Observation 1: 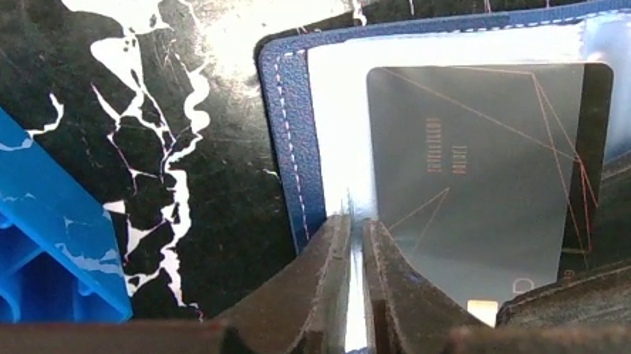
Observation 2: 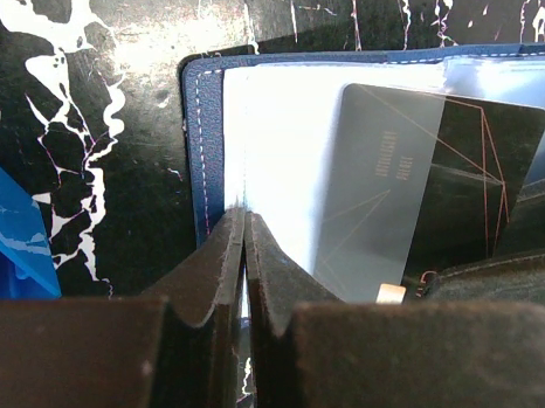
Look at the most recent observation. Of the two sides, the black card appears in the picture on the right.
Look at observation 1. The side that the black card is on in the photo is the right.
